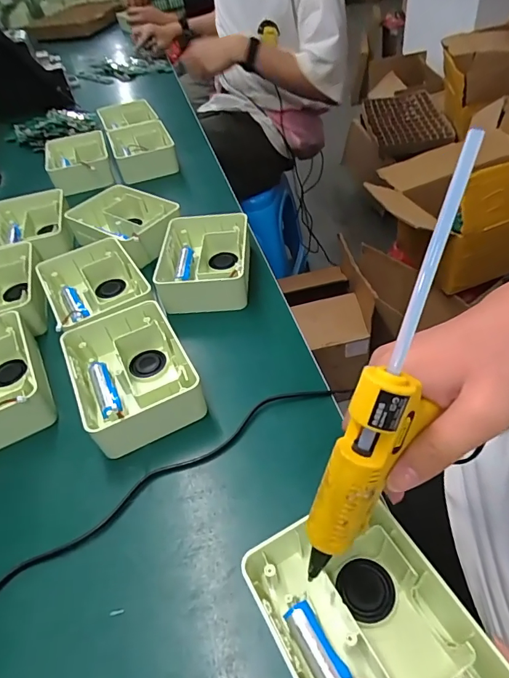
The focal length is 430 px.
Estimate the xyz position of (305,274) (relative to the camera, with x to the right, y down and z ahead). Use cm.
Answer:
(14.9, -18.5, 126.3)

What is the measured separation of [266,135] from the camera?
1204 millimetres

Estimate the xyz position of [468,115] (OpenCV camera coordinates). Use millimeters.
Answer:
(715, -744, 1454)

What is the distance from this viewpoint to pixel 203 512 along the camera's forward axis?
0.351 m

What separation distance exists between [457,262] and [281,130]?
0.598 m

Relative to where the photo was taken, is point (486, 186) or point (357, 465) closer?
point (357, 465)

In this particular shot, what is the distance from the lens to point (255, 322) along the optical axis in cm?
51.2

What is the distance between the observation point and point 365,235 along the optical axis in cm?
189.6

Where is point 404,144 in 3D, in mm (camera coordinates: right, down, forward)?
(572, -739, 1657)

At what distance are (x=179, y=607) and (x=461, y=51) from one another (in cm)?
178.2

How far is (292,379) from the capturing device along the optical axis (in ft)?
1.433

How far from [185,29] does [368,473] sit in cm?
157.1

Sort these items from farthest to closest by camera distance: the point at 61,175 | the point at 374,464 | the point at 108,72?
the point at 108,72 → the point at 61,175 → the point at 374,464

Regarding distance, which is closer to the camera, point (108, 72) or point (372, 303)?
point (372, 303)

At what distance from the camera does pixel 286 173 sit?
1352 mm

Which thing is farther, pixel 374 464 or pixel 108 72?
pixel 108 72

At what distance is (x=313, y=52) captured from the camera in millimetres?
1003

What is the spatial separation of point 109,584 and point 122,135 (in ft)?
2.605

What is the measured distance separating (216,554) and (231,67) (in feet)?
3.522

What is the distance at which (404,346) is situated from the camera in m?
0.231

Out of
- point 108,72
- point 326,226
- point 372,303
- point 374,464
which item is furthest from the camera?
point 326,226

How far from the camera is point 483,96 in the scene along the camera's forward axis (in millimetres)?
1434

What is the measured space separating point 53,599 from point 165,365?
22.3cm
